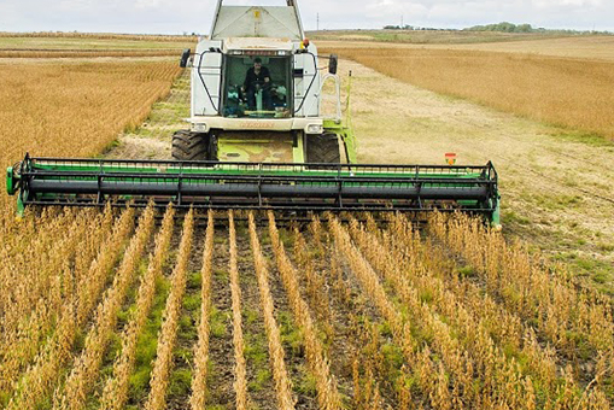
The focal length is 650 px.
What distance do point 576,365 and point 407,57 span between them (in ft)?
172

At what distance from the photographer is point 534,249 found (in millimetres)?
8361

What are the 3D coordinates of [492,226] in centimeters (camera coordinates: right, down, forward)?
(238, 26, 858)

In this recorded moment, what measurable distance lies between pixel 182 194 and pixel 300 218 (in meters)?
1.61

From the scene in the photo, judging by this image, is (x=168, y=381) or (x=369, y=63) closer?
(x=168, y=381)

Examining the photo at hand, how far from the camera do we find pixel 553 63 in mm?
48325

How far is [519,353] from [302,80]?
5.62 metres

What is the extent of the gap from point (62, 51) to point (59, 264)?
2361 inches

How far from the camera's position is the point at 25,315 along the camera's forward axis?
5.52 meters

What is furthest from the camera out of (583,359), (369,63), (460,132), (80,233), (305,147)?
(369,63)

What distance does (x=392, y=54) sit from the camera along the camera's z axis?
59573 mm

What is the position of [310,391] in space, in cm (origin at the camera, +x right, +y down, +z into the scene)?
(2, 131, 464)

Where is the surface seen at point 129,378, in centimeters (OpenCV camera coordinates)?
(-127, 123, 460)

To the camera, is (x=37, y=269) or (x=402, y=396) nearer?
(x=402, y=396)

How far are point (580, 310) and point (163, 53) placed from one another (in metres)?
59.5

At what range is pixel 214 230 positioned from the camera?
810cm

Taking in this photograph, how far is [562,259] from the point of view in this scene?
8.05 meters

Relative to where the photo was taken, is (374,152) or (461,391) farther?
(374,152)

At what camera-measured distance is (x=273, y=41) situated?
9.98 meters

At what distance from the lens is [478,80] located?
33780 mm

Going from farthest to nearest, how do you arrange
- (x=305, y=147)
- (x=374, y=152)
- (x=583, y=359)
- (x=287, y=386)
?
(x=374, y=152), (x=305, y=147), (x=583, y=359), (x=287, y=386)

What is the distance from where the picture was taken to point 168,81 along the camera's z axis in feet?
104

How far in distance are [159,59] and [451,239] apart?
156 feet
